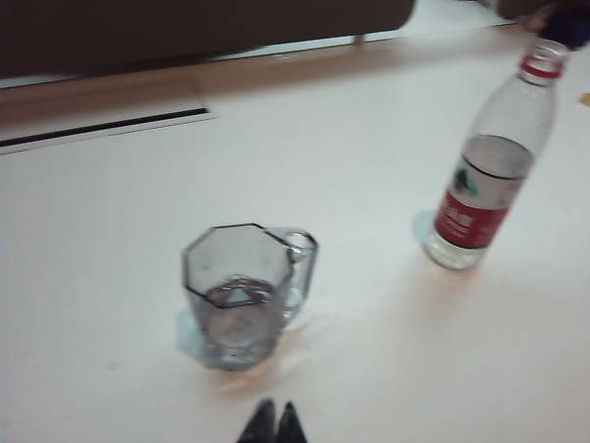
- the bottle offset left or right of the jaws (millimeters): 157 right
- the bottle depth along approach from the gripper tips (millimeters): 297
